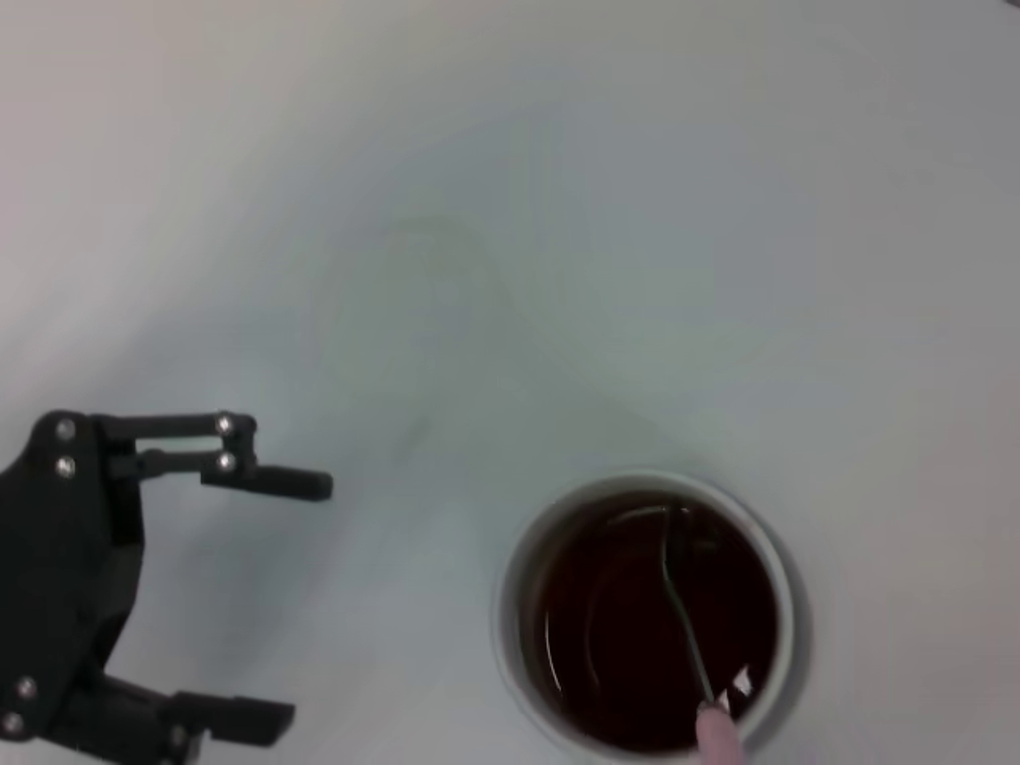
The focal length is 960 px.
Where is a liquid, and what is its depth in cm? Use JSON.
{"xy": [617, 676], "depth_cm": 32.1}
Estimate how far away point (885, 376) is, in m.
0.338
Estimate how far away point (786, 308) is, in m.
0.353
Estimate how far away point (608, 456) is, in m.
0.353
